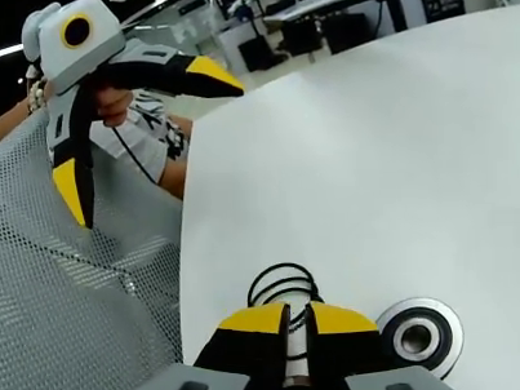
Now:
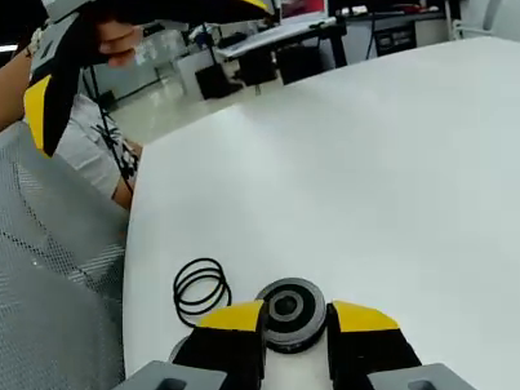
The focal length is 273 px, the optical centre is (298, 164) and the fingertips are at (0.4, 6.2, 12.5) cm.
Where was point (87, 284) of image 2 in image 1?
[133, 275]
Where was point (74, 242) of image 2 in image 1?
[118, 230]
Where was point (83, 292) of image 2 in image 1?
[129, 283]
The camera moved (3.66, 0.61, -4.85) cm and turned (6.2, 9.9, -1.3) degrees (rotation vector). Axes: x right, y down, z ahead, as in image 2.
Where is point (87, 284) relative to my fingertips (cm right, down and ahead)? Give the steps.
Same point in image 1: (133, 275)
Lens distortion: too large to triangulate
Estimated depth ≈ 17.4 cm
Right of the camera ≈ -19.1 cm
Down from the camera ≈ 10.9 cm
Offset = (right, down, depth) − fingertips = (-19.1, 10.9, 17.4) − (0.4, 6.2, 12.5) = (-19.5, 4.7, 4.9) cm
Between the fingers? no
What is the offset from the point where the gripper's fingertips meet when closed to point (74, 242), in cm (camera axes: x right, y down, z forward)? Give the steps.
Same point in image 1: (118, 230)
Lens distortion: too large to triangulate
Estimated depth ≈ 19.2 cm
Right of the camera ≈ -21.9 cm
Down from the camera ≈ 7.6 cm
Offset = (right, down, depth) − fingertips = (-21.9, 7.6, 19.2) − (0.4, 6.2, 12.5) = (-22.3, 1.4, 6.7) cm
Between the fingers? no
